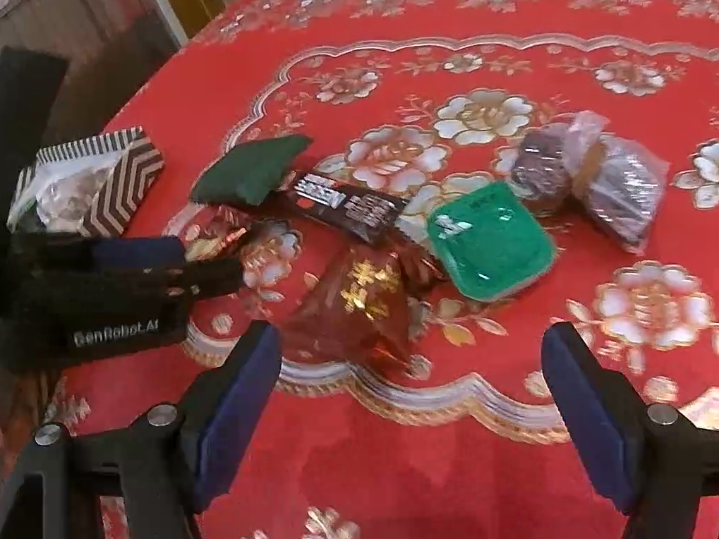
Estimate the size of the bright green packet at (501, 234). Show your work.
Actual span: about 4.3 cm
Opposite edges: (447, 269), (532, 216)
Span in the image = sqrt((532 - 447)^2 + (269 - 216)^2) = 100 px
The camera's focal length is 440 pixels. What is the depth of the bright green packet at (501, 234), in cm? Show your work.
Distance from the camera = focal length * actual span / span in the image = 440 * 4.3 / 100 = 18.9 cm
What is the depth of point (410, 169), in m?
0.241
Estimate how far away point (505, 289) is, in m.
0.165
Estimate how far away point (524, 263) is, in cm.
16.9
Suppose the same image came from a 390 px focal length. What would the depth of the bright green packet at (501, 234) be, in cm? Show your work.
Distance from the camera = focal length * actual span / span in the image = 390 * 4.3 / 100 = 16.8 cm
